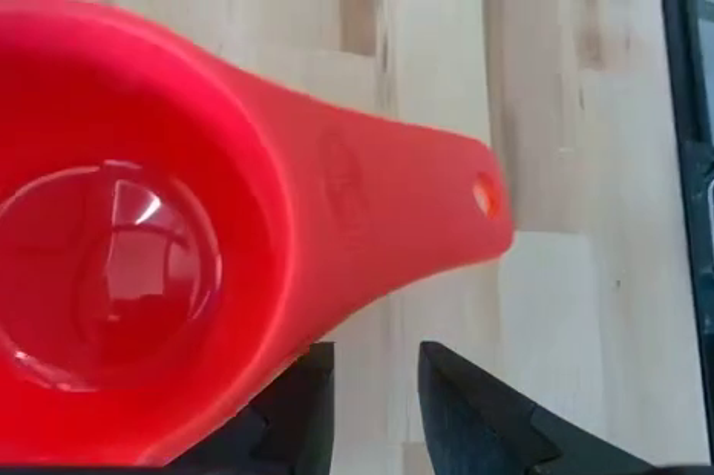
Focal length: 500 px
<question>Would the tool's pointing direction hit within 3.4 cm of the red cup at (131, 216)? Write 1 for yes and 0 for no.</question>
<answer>0</answer>
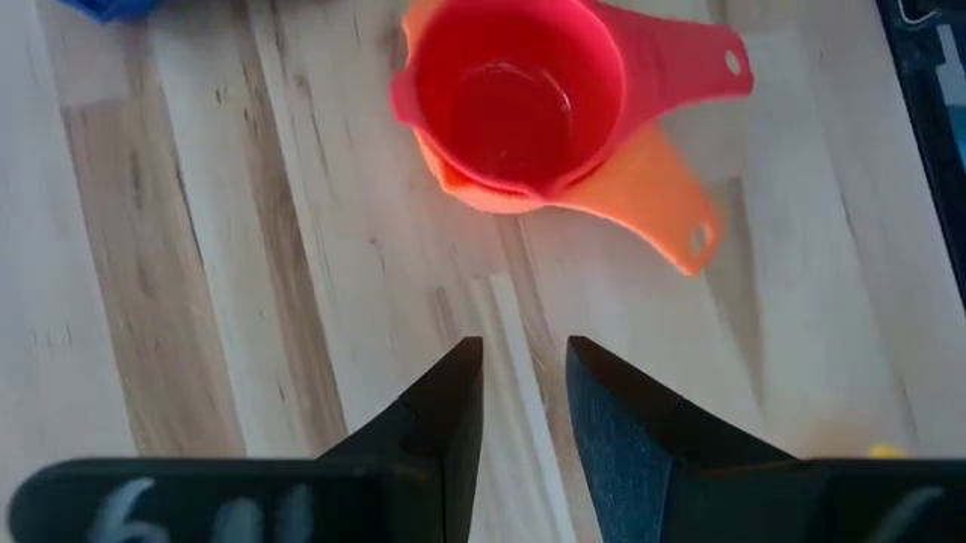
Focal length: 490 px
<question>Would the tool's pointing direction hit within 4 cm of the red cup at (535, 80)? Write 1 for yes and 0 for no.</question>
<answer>0</answer>
